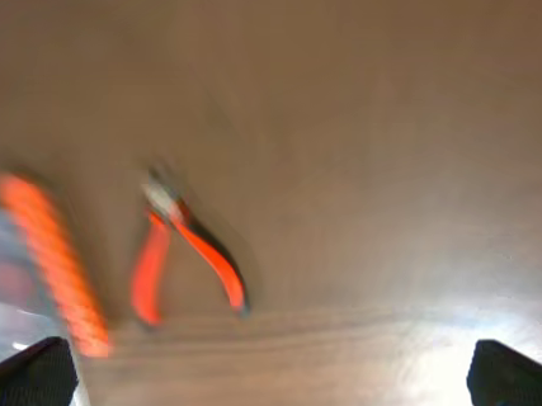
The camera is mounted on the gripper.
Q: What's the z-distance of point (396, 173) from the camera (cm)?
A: Roughly 25 centimetres
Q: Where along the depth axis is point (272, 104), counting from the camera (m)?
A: Roughly 0.24 metres
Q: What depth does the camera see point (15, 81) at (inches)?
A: Roughly 10 inches
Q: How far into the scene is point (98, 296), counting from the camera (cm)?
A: Roughly 27 centimetres
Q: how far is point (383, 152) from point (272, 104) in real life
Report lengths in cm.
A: Roughly 7 centimetres
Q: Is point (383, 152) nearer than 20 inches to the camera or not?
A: Yes
